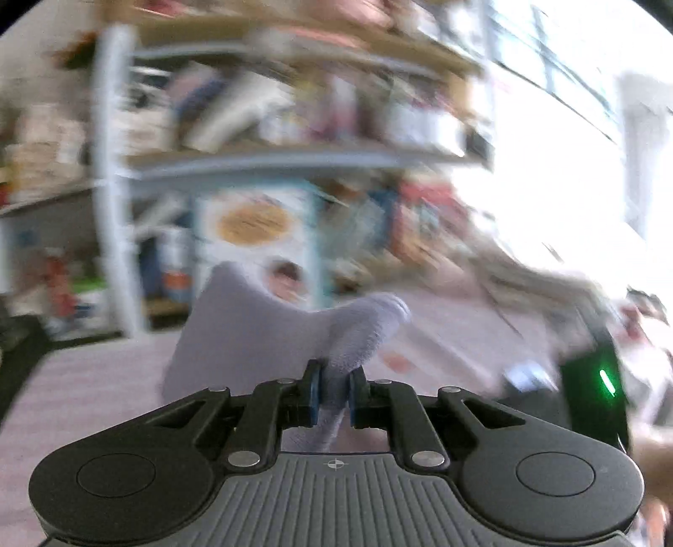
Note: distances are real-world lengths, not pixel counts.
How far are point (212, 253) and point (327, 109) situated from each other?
0.40m

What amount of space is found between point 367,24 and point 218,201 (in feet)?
1.66

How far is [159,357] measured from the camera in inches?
15.61

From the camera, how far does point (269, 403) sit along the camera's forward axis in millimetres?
83

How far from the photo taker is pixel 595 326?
43.8 cm

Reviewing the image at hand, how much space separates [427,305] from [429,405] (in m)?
0.50

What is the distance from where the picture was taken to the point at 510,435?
62 millimetres

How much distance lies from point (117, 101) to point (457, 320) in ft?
2.33

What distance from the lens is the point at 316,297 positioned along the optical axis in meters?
0.56

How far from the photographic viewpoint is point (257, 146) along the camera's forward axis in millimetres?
551

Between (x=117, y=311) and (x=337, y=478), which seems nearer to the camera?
(x=337, y=478)

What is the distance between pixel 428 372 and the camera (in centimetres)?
36.8

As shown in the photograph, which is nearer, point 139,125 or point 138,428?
point 138,428

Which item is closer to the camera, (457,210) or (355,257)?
(355,257)

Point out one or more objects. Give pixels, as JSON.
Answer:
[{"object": "bright window", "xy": [560, 139]}]

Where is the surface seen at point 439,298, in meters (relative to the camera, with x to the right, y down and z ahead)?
(0.202, 0.016, 0.600)

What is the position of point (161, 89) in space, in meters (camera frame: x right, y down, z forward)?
(-0.331, -0.379, 0.433)

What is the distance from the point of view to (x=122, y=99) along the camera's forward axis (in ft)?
1.24
